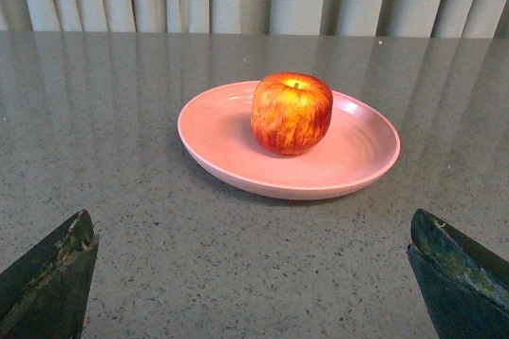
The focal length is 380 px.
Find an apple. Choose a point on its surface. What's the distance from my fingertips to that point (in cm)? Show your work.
Where the fingertips would meet: at (244, 215), depth ≈ 10.2 cm
Apple: at (291, 116), depth ≈ 29.8 cm
Forward = object depth − fingertip depth = 29.8 − 10.2 = 19.6 cm
Right of the fingertips ≈ 5.4 cm
Down from the fingertips ≈ -3.6 cm
Straight-line distance = √(forward² + right² + down²) = √(19.6² + 5.4² + (-3.6)²) = 20.6 cm
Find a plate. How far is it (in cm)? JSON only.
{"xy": [358, 149], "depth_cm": 34.2}
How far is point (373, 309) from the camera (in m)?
0.21
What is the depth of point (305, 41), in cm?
68.8
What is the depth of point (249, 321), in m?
0.20
